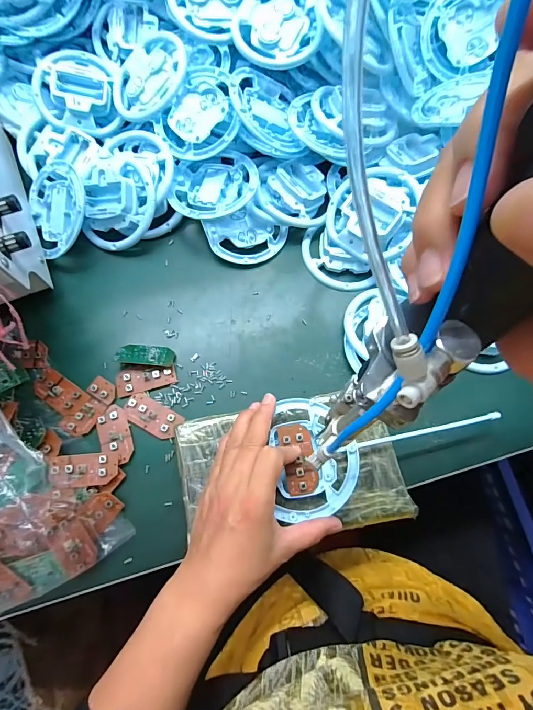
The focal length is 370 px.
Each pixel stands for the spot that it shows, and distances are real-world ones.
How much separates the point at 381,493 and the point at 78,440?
0.295 meters

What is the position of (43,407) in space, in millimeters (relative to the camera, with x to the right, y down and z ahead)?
(-225, 53, 376)

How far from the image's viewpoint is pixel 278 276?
43.6 cm

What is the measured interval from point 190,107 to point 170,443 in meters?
0.374

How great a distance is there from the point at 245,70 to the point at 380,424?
1.365ft

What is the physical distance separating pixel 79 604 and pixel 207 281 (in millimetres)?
513

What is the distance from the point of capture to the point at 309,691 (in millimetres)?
213

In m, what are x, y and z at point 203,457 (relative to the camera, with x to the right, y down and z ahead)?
(-0.059, 0.097, 0.351)

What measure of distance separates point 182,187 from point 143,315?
158 mm

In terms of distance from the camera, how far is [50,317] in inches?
16.31

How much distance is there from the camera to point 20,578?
32.3 cm

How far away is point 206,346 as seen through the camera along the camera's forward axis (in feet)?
1.335

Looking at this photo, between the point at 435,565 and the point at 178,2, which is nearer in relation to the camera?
the point at 178,2

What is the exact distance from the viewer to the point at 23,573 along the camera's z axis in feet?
1.063

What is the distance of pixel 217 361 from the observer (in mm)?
402

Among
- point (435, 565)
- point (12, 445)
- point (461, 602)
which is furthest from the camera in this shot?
point (435, 565)

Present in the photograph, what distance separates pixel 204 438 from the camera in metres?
0.357

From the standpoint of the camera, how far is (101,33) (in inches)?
18.48

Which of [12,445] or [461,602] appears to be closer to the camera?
[12,445]

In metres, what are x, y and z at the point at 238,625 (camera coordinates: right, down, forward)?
(-0.029, 0.280, 0.386)

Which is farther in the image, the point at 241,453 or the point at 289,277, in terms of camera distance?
the point at 289,277

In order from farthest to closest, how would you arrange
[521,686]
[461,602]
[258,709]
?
[461,602]
[258,709]
[521,686]
